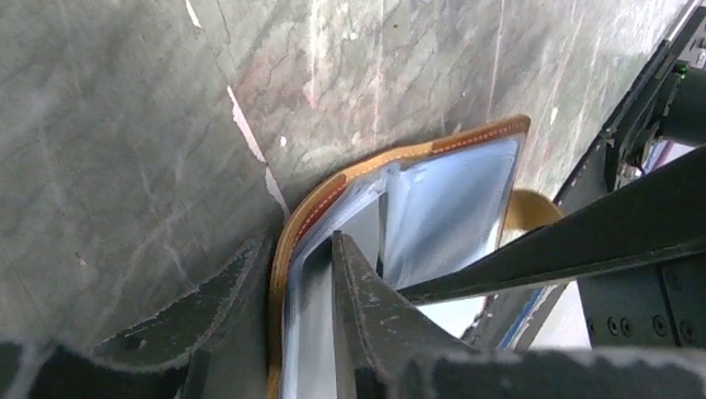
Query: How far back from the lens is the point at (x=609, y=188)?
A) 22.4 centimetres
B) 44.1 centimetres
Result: B
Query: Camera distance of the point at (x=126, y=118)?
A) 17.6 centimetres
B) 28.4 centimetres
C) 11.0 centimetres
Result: C
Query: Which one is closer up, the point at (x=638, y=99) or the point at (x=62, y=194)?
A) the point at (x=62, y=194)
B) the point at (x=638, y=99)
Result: A
